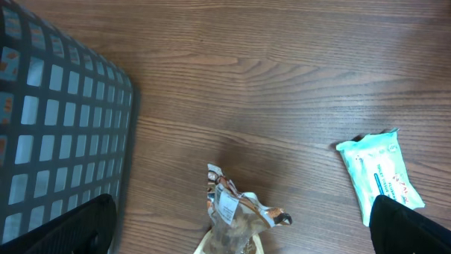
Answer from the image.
Do we move right or left to line up with the teal packet @ (371, 155)? Answer: right
How should I move — left/right, up/down — so the gripper aims at the brown packet @ (242, 218)? In cm, please. Roughly is fine. Answer: right: 0 cm, down: 17 cm
The teal packet @ (371, 155): how far in front of the fingers, along the direction the hand points? In cm, please. Roughly is fine. Answer: about 20 cm
